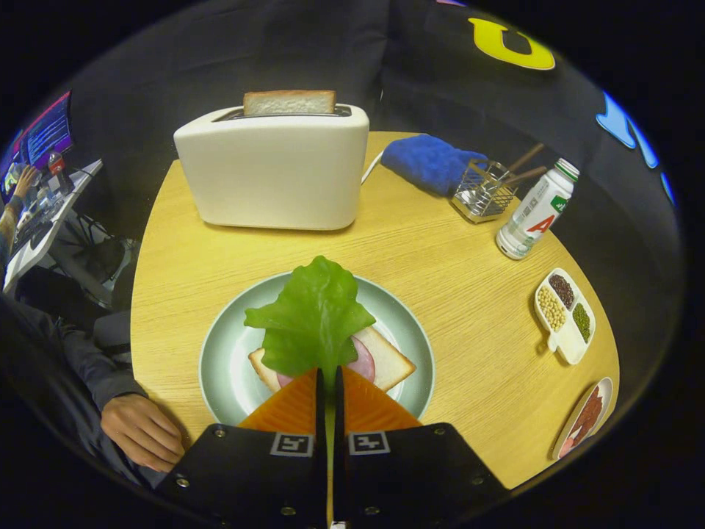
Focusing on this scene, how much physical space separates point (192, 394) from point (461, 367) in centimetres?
26.6

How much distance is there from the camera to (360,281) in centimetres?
21.8

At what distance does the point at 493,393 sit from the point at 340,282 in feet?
0.72

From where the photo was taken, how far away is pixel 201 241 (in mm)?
274

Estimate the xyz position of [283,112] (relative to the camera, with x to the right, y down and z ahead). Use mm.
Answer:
(-72, -203, 216)

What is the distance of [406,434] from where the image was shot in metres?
0.06

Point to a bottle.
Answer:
(536, 209)

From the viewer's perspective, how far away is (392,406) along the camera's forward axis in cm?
9.2

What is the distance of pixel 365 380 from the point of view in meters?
0.12

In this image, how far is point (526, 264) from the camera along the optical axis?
0.33 metres

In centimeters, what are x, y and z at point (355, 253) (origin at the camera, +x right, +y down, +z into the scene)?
(0.4, -1.5, 28.9)

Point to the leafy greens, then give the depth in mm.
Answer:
[312, 317], 150 mm

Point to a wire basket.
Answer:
(482,192)

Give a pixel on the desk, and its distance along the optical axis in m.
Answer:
(437, 250), 0.313 m

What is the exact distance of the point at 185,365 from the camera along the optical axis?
0.17m

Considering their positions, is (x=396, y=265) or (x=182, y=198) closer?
(x=396, y=265)

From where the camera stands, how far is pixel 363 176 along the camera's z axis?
0.40 metres

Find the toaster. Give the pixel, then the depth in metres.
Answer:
[274,173], 0.217 metres

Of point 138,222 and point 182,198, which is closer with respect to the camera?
point 182,198

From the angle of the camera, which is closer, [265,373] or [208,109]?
[265,373]

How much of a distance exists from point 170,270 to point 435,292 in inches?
12.76

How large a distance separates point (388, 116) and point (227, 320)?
3.228 ft

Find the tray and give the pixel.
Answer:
(586, 418)
